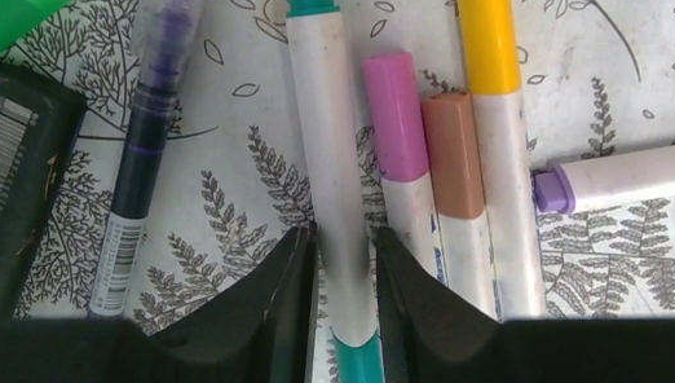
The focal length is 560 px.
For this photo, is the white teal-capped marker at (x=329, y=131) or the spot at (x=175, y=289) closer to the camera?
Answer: the white teal-capped marker at (x=329, y=131)
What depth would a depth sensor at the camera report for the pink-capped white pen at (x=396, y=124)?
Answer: approx. 0.133 metres
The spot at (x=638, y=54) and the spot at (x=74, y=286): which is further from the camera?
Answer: the spot at (x=74, y=286)
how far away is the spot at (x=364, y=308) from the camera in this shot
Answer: approx. 0.151 metres
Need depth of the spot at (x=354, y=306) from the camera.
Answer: approx. 0.150 metres
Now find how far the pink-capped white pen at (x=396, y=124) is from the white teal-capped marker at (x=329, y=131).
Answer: approx. 0.016 metres
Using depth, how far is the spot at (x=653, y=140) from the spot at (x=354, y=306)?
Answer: approx. 0.089 metres
